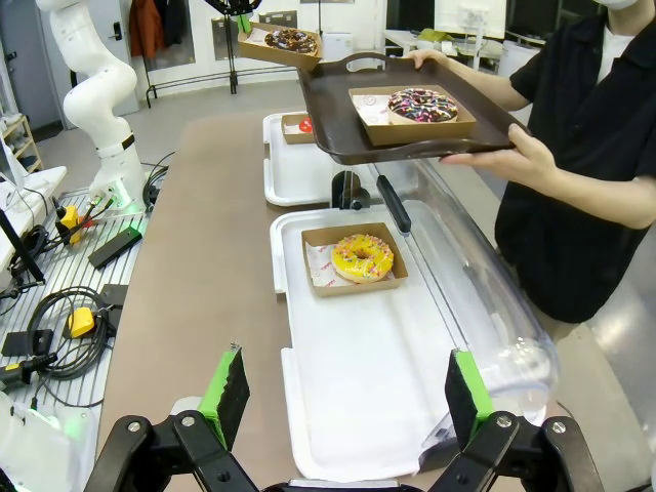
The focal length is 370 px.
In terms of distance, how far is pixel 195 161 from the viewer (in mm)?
873

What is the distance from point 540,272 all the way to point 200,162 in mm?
800

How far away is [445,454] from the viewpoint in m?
0.327

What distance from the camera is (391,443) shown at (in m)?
0.379

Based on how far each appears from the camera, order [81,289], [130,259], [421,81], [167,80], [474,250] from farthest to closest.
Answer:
[167,80], [130,259], [81,289], [421,81], [474,250]

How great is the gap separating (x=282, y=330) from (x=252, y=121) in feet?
2.496

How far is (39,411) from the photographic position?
0.505 metres

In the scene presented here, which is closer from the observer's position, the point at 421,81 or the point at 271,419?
the point at 271,419

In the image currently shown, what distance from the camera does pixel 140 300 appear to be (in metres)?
0.543

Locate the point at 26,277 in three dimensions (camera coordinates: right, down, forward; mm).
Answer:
(-801, 60, 748)

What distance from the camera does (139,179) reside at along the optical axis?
971mm

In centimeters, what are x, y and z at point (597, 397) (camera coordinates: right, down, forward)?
(117.4, 62.5, 124.0)

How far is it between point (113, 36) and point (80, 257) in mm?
3603

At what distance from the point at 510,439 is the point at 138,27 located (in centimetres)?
460.2

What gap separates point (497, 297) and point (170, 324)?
0.441 m

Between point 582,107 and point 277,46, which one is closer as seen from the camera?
point 582,107

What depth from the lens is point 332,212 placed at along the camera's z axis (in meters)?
0.656

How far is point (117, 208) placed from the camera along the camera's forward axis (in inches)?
37.05

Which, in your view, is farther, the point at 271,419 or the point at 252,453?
the point at 271,419

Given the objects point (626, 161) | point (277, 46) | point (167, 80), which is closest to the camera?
point (626, 161)

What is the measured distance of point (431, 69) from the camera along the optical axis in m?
0.664

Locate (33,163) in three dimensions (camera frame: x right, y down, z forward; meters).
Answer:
(-2.807, -0.864, 2.650)

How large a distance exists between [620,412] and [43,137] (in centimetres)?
576.7
